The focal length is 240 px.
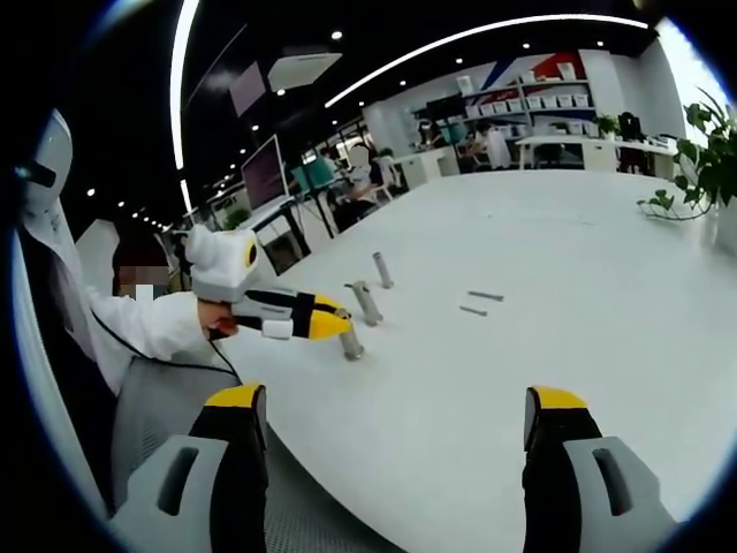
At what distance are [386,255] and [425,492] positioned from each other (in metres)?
0.453

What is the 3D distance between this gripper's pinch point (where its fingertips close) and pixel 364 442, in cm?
11.0

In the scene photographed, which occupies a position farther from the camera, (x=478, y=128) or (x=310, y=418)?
(x=478, y=128)

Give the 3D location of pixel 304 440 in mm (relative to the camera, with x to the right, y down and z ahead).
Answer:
(-82, 163, 208)

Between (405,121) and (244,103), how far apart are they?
5.517 m

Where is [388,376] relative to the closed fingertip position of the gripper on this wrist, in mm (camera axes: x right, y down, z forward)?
(1, 39, 129)

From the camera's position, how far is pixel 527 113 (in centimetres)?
333.5

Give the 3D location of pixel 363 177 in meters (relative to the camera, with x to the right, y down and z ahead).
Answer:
(-0.225, -1.165, 2.540)

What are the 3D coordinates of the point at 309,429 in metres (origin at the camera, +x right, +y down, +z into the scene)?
(-0.079, 0.155, 0.220)

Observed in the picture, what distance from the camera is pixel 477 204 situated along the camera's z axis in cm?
63.8

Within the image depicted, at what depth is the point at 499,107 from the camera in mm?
3698

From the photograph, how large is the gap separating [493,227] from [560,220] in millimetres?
155

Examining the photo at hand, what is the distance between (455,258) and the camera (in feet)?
1.386

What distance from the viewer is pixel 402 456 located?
170 millimetres

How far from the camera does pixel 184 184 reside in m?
3.457

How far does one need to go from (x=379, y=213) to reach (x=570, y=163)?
397.5cm

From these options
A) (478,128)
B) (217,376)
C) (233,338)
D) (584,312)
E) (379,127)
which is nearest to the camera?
(584,312)

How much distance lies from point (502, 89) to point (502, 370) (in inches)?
221.40

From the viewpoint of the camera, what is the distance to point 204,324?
0.689 ft

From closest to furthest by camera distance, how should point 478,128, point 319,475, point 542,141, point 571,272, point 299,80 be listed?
1. point 319,475
2. point 571,272
3. point 542,141
4. point 299,80
5. point 478,128

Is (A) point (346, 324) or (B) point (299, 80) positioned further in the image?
(B) point (299, 80)

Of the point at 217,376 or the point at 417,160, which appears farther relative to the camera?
the point at 417,160

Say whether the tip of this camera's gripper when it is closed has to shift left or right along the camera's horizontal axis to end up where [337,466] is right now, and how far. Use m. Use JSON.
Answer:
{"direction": "left", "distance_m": 0.046}

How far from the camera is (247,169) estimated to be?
857 mm

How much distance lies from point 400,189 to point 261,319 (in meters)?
3.775

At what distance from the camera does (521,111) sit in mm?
3424

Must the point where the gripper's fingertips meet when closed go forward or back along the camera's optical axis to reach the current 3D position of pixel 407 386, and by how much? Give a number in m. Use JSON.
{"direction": "forward", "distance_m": 0.110}
